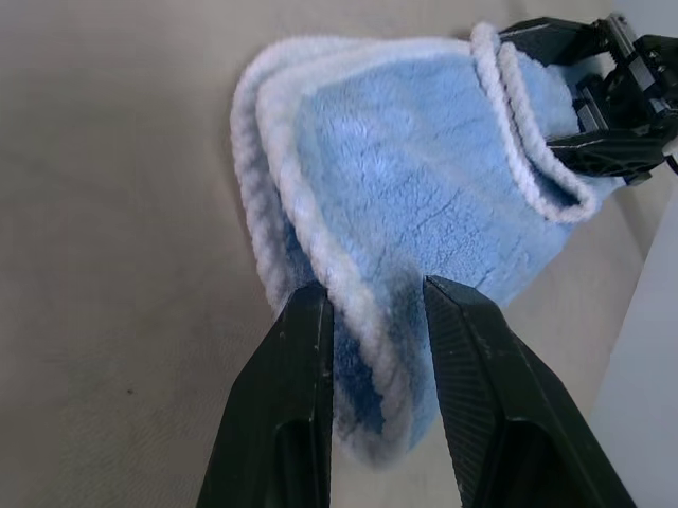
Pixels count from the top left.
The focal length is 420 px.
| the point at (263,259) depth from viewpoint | 103 mm |
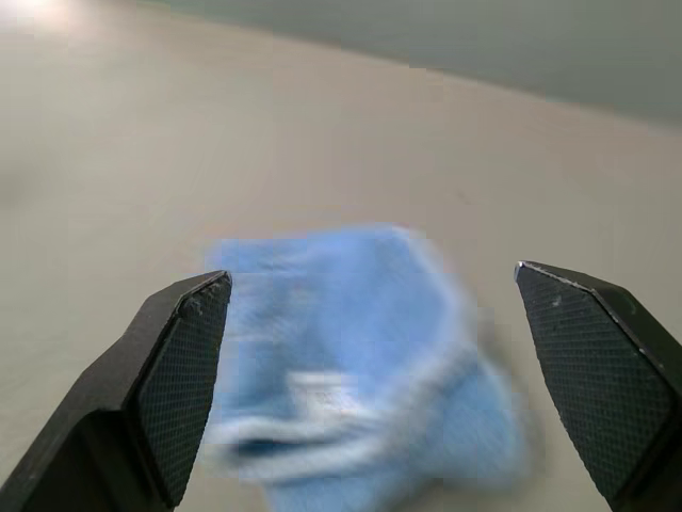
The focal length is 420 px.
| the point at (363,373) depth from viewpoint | 199 mm |
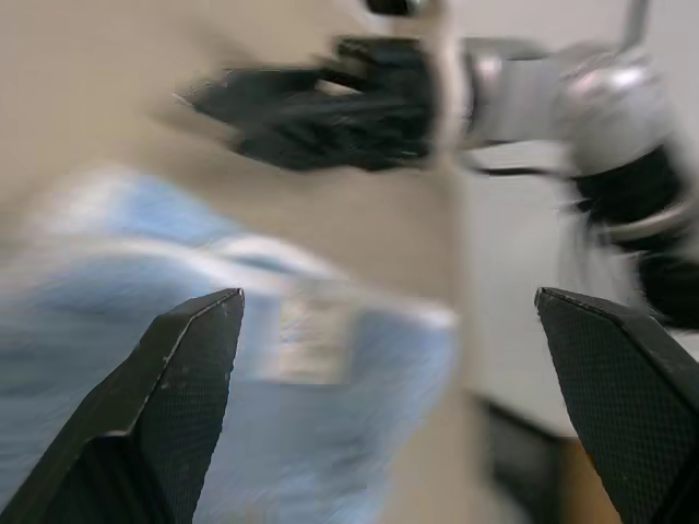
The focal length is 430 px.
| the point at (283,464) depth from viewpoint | 163 mm |
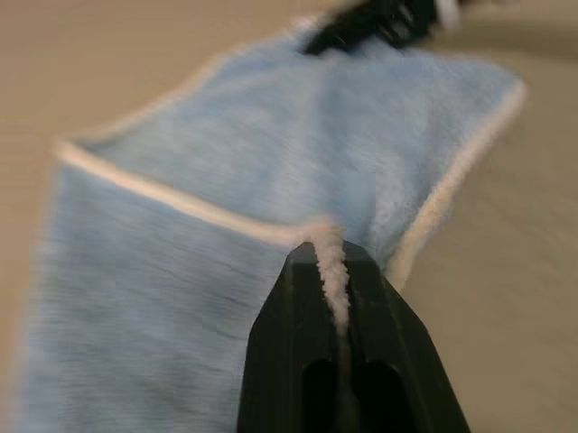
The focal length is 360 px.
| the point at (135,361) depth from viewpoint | 106 mm |
